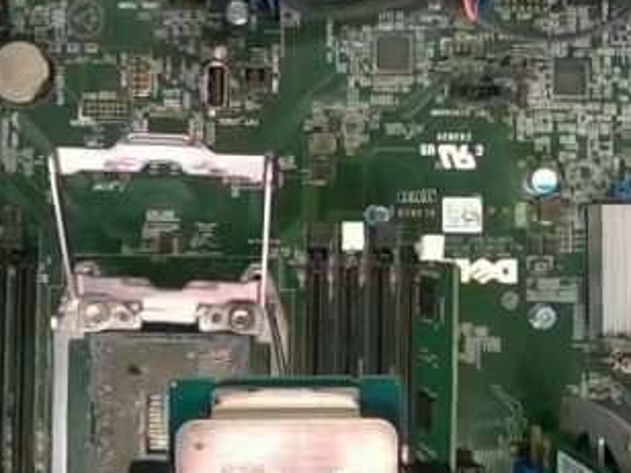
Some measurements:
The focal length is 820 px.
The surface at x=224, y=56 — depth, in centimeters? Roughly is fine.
Depth: 25 cm.
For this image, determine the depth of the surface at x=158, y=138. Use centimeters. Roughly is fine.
Depth: 25 cm.
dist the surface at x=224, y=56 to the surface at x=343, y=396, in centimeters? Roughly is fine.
About 13 cm apart.
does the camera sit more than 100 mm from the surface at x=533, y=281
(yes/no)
Yes
